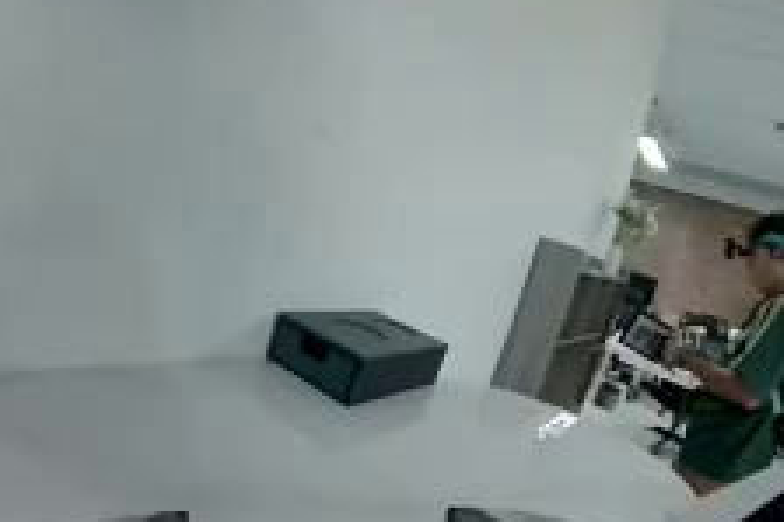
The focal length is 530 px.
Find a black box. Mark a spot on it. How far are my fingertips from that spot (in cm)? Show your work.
Where the fingertips would meet: at (359, 501), depth ≈ 11.0 cm
Black box: at (358, 359), depth ≈ 65.0 cm
Ahead = object depth - fingertip depth = 65.0 - 11.0 = 54.0 cm
Right of the fingertips ≈ 3.6 cm
Down from the fingertips ≈ 7.2 cm
Distance = sqrt(ahead^2 + right^2 + down^2) = sqrt(54.0^2 + 3.6^2 + 7.2^2) = 54.6 cm
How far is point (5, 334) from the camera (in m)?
0.458
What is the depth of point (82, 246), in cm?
49.5
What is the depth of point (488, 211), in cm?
113.9
